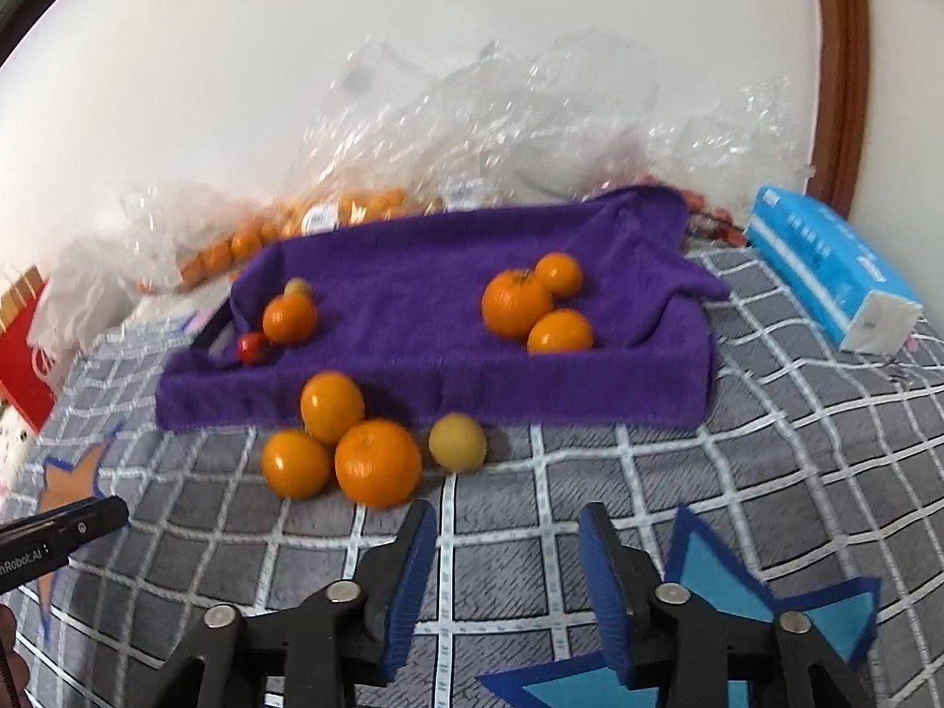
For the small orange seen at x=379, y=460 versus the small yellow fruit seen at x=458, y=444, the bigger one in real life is the small orange.
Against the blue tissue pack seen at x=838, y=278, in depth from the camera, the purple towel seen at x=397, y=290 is farther.
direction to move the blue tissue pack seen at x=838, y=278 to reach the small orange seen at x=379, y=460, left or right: left
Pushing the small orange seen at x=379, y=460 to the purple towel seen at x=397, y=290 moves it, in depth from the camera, farther
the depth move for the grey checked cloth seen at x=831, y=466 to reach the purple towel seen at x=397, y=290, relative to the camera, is farther
